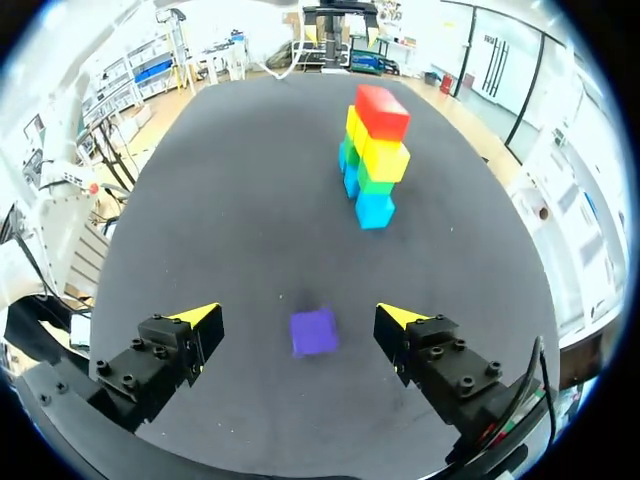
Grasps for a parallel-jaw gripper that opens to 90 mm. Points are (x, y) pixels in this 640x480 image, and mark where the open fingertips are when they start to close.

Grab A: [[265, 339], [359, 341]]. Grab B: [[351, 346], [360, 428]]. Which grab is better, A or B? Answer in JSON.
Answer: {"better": "A", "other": "misses"}

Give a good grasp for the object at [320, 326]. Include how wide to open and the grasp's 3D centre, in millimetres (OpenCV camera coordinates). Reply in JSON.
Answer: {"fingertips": [[279, 336], [345, 332]], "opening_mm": 52, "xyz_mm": [5, 80, 151]}

